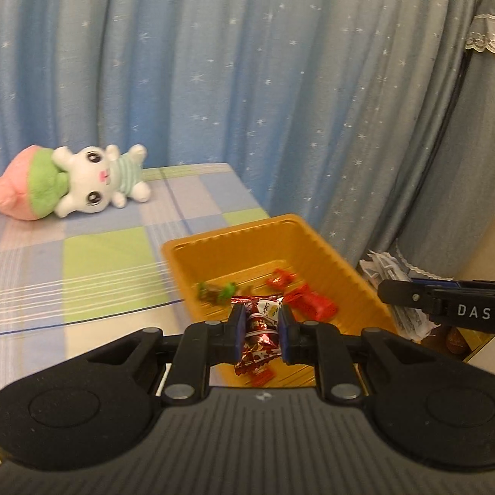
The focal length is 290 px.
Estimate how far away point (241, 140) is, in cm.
83.8
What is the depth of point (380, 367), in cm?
7.1
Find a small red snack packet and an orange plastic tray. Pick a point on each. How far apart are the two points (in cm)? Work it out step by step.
Small red snack packet: at (315, 306), depth ≈ 35.1 cm
Orange plastic tray: at (243, 253), depth ≈ 41.1 cm
Gap across the image ≈ 11.5 cm
Depth gap = 41.1 - 35.1 = 6.0 cm
Straight-line distance = √(gap across the image² + depth gap²) = √(11.5² + 6.0²) = 13.0 cm
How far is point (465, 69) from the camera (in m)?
0.767
